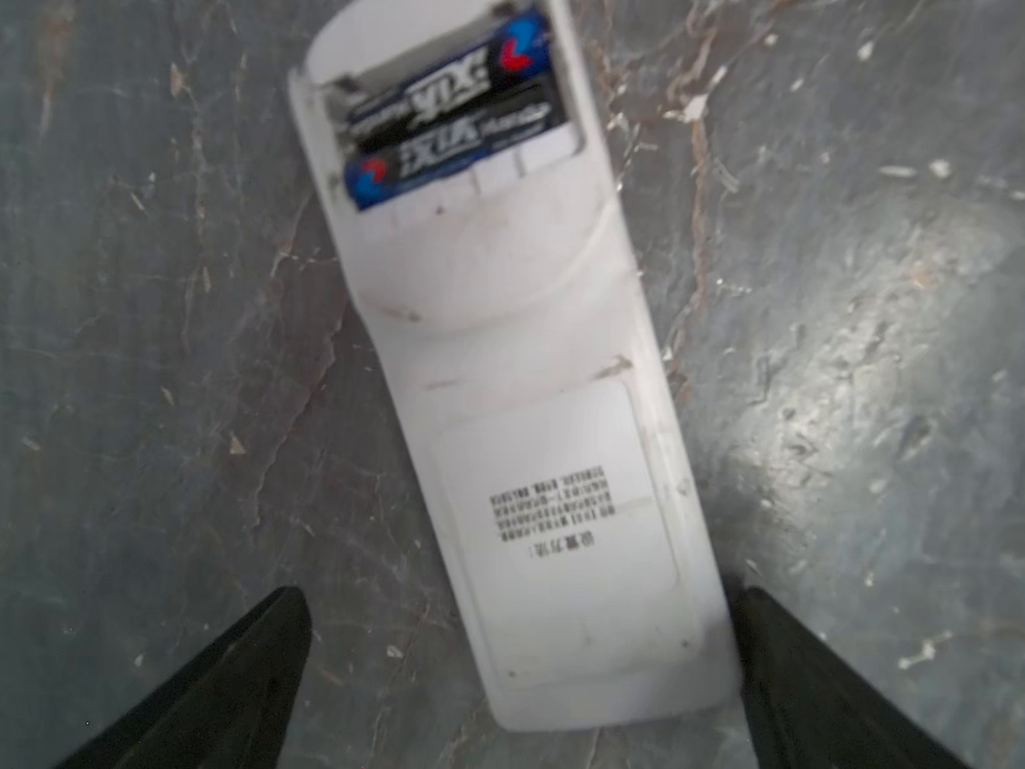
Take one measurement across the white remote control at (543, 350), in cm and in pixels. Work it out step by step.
Real size ≈ 5.4 cm
Endpoints: (390, 391), (651, 322)
Size in the image = √((651 - 390)² + (391 - 322)²) = 270 px
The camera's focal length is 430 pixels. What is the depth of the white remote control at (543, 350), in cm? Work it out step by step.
Depth = focal length · real size / size in the image = 430 · 5.4 / 270 = 8.6 cm
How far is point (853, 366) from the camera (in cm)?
8.9
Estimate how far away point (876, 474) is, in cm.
9.0
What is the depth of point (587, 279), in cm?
7.9
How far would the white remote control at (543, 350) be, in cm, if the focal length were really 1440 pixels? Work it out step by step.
Depth = focal length · real size / size in the image = 1440 · 5.4 / 270 = 28.8 cm
